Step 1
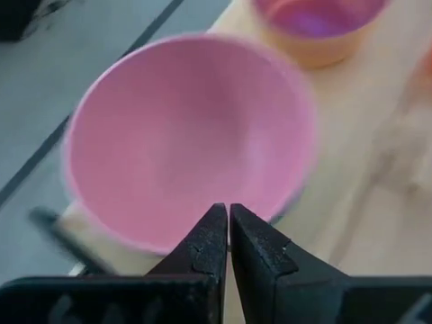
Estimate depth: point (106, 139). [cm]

20.0 centimeters.

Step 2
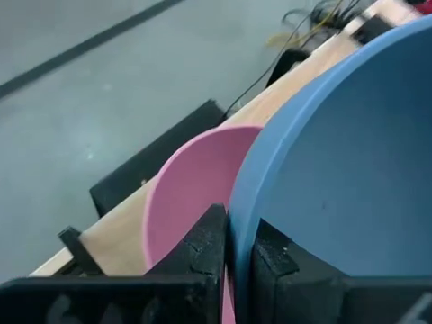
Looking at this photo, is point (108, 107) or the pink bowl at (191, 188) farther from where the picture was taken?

Point (108, 107).

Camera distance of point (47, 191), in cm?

124.9 centimeters.

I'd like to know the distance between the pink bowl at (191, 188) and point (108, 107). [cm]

136.5 centimeters.

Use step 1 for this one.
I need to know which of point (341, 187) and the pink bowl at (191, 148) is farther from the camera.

Point (341, 187).

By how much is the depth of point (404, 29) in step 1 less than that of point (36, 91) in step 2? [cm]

113.7 centimeters.

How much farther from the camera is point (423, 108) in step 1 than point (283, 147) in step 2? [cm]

33.0 centimeters.

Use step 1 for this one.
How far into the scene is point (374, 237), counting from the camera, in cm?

35.3 centimeters.

